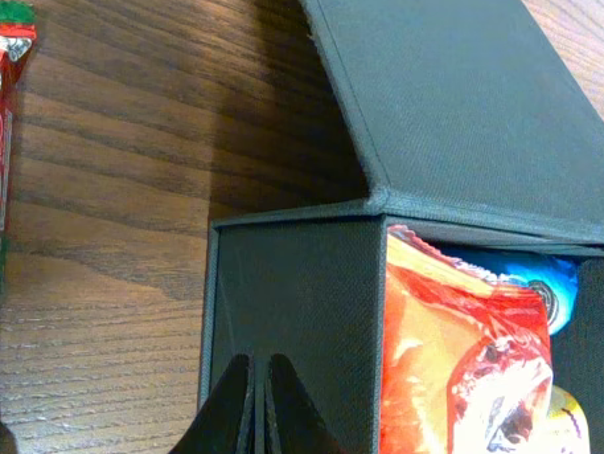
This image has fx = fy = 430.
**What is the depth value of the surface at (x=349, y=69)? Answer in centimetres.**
11.8 cm

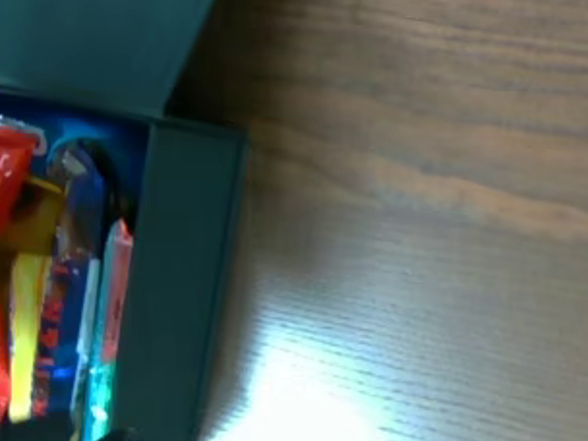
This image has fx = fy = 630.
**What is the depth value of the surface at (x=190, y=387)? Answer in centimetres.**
32.8 cm

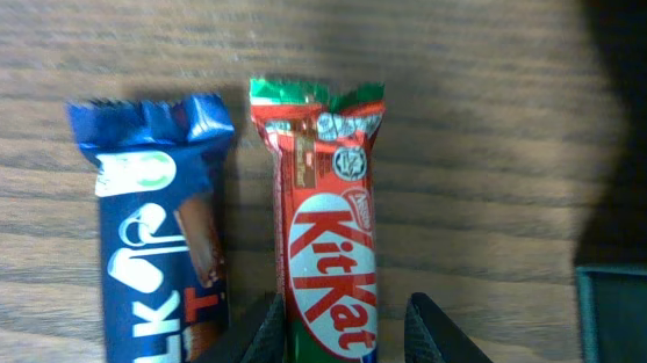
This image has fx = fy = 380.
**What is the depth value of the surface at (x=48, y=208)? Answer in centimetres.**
11.4 cm

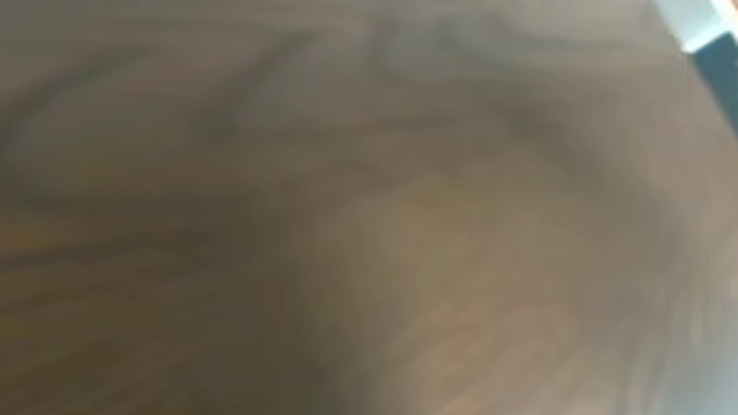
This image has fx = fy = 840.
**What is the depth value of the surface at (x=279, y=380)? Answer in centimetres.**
33.6 cm

